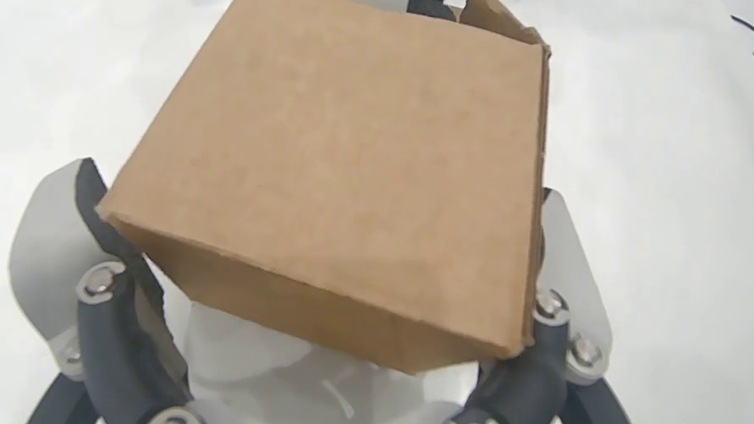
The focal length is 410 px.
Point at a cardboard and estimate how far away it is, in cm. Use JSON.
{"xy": [338, 181], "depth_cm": 8.2}
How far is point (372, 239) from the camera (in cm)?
7.8
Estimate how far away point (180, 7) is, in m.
0.218
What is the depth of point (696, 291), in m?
0.160
